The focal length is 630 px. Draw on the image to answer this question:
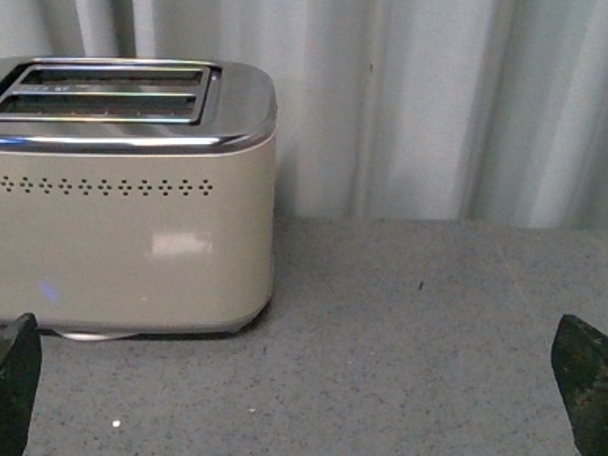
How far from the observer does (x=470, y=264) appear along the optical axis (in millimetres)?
613

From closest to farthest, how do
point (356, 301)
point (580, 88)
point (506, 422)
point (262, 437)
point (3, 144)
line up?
point (3, 144)
point (262, 437)
point (506, 422)
point (356, 301)
point (580, 88)

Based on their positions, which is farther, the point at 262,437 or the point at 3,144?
the point at 262,437

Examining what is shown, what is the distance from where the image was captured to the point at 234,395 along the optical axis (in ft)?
1.493

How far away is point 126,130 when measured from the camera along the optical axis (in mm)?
396

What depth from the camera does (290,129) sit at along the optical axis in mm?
626

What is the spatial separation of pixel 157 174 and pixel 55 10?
26.9 cm

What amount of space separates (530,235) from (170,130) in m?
0.417

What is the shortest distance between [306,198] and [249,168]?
259mm

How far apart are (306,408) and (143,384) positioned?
12.0 cm

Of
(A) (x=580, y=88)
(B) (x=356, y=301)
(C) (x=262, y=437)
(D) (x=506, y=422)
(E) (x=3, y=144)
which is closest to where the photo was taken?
(E) (x=3, y=144)

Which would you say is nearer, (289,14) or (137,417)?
(137,417)

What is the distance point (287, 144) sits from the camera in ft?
2.086

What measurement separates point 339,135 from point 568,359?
559 millimetres

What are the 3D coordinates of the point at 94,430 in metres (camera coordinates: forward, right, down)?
(0.420, -0.143, 0.138)

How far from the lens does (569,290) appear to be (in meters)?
0.588

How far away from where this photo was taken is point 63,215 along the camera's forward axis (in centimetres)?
41.4

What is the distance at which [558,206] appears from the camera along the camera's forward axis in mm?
679

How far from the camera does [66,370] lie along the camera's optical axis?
46.2 cm

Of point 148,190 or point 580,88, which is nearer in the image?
point 148,190

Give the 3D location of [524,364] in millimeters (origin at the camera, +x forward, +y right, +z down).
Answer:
(505, 167, 104)

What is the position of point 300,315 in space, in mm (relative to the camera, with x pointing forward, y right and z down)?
(533, -4, 73)

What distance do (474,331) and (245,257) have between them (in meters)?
0.206
